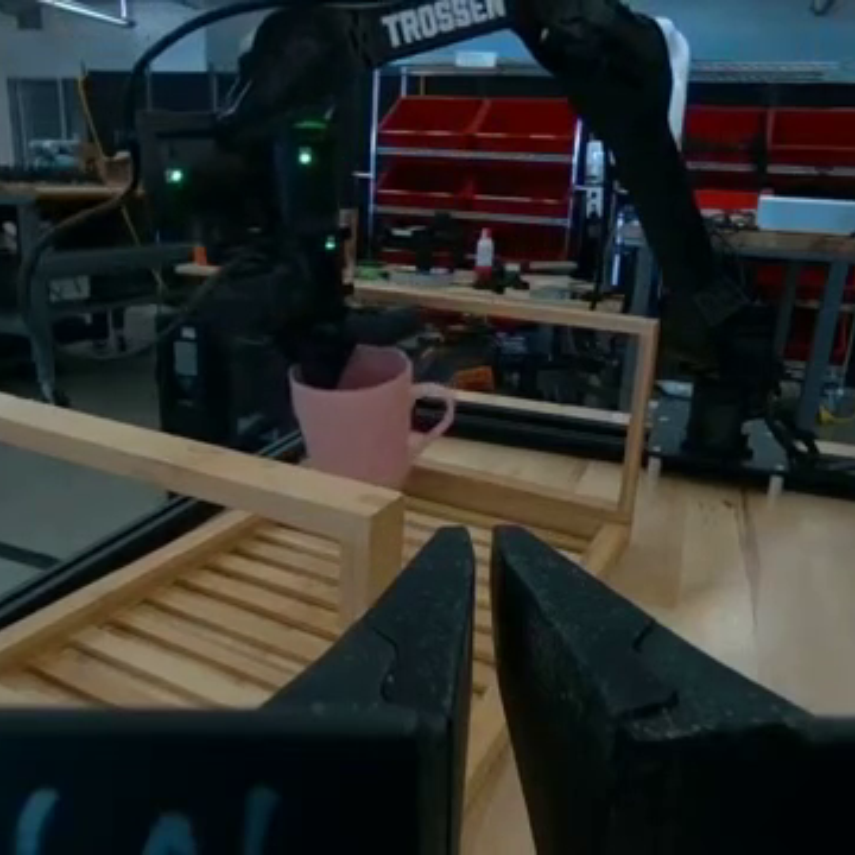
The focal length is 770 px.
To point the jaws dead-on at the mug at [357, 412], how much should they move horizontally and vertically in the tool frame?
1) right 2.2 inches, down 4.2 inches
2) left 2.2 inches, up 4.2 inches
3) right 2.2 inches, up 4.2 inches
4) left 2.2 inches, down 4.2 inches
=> 4
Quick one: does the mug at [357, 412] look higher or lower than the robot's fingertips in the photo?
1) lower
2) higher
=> 2
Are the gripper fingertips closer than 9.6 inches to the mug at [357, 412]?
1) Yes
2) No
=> 2
